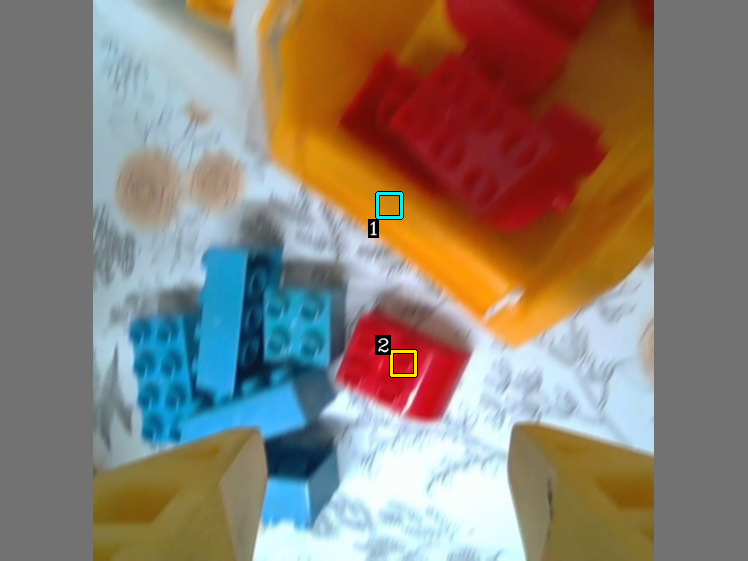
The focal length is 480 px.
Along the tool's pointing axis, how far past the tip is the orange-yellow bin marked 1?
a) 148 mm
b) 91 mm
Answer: b)
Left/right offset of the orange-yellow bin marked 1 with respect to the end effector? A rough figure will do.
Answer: right 2 mm
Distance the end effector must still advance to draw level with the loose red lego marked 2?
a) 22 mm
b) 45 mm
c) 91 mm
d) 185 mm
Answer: c)
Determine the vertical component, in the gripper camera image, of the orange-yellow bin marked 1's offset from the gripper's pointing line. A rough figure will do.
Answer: up 19 mm
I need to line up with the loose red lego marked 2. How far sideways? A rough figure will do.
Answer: right 8 mm
